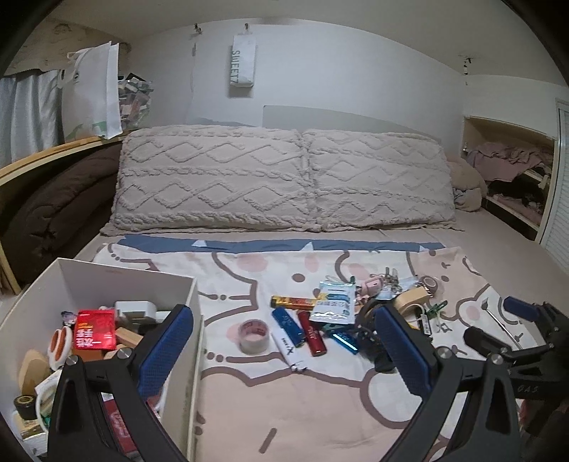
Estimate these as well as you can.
1. will need to grip the foil pouch at (334, 302), how wide is it
In mm, please.
Measured across, the foil pouch at (334, 302) comes to 64 mm.
2. Between the white box at (178, 295) and the foil pouch at (334, 302), which is nearer the lens?
When the foil pouch at (334, 302) and the white box at (178, 295) are compared by distance to the camera, the closer is the white box.
